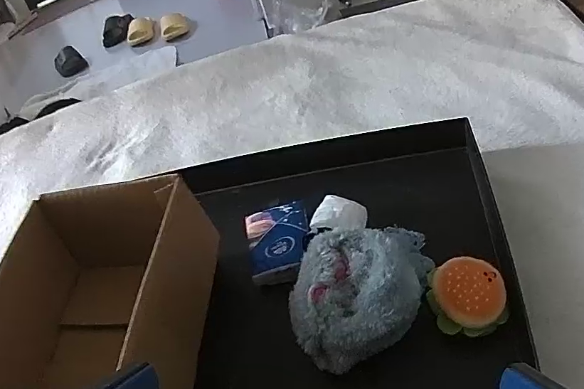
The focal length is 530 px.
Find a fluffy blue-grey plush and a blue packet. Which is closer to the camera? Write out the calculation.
Fluffy blue-grey plush: pixel (355, 295), depth ≈ 29.8 cm
Blue packet: pixel (278, 237), depth ≈ 38.4 cm
Comparison: 29.8 < 38.4
Closer to the camera: fluffy blue-grey plush
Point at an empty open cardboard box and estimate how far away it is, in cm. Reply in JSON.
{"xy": [85, 295], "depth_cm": 39.3}
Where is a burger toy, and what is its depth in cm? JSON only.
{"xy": [469, 295], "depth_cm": 30.8}
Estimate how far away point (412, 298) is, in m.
0.298
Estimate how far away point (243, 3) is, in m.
1.772
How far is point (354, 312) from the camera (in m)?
0.295
